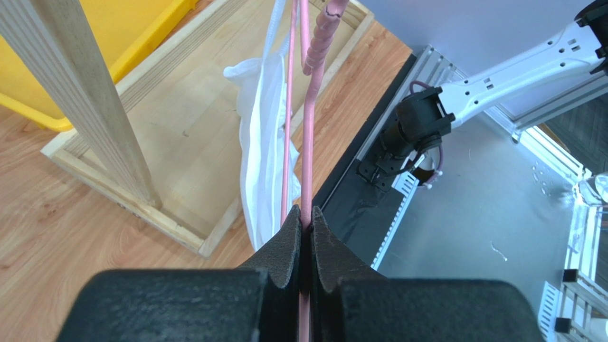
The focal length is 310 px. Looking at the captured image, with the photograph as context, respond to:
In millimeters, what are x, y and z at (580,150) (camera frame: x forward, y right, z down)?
(2178, 1947, -170)

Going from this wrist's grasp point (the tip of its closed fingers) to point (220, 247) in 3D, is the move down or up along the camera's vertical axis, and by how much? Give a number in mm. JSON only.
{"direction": "down", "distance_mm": 87}

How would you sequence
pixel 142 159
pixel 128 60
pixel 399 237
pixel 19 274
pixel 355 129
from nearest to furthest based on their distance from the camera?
pixel 142 159
pixel 19 274
pixel 128 60
pixel 399 237
pixel 355 129

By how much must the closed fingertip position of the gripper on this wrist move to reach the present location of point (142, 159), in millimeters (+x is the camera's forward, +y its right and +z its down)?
(120, -144, -31)

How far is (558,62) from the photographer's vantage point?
0.400 m

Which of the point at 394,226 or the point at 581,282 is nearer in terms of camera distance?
the point at 394,226

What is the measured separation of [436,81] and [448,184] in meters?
0.252

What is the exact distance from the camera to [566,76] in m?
0.412

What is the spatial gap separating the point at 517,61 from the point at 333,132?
298 millimetres

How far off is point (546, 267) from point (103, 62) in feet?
2.633

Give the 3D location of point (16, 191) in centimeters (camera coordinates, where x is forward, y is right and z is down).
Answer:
(38.5, -36.8, 2.1)

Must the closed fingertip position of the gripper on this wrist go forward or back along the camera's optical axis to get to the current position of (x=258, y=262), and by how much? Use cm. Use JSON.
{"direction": "back", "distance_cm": 6.8}

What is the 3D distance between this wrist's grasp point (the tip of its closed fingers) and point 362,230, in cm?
39.0

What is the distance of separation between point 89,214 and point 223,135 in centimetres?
21.2

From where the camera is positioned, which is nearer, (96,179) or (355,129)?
(96,179)

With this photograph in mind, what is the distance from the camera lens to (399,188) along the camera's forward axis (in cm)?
57.2

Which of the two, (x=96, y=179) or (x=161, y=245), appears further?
(x=161, y=245)

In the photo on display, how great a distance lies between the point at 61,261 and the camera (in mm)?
377

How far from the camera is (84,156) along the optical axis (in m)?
0.418

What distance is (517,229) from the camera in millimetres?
637

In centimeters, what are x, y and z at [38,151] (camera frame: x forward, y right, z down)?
(40.6, -36.0, -3.0)

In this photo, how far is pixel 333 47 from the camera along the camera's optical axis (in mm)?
629

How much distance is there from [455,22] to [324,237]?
2.413ft

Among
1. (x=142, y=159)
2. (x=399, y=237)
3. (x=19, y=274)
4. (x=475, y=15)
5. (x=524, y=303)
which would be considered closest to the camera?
(x=524, y=303)

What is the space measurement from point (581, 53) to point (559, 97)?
1.052ft

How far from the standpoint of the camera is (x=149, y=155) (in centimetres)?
44.7

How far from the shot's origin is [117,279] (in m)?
0.033
